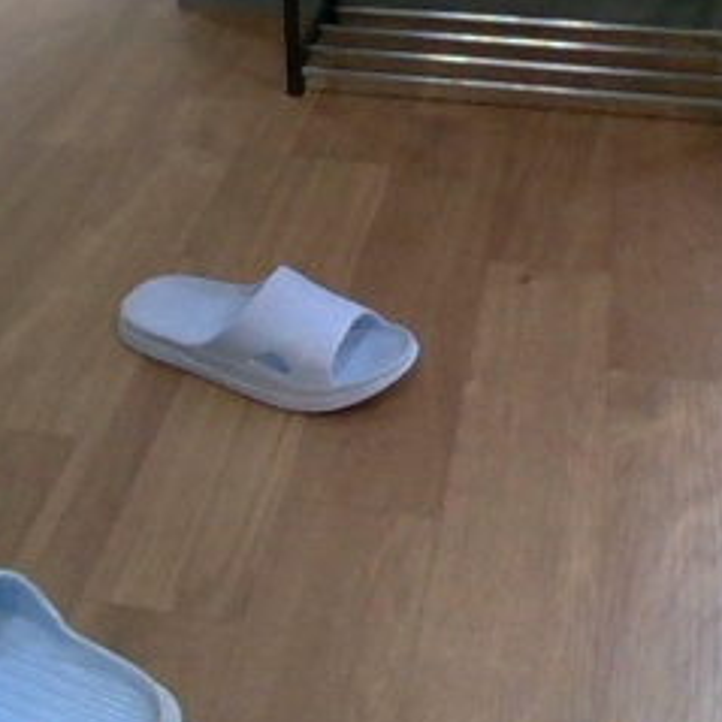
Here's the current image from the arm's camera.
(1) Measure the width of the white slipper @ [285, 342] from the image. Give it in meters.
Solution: It's about 0.100 meters across.
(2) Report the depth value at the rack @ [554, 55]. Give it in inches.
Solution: About 56.9 inches from the camera.
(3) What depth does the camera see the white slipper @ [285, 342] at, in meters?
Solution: Its depth is about 0.892 meters.
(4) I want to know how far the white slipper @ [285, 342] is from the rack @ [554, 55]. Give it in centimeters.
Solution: Somewhere around 69.5 centimeters.
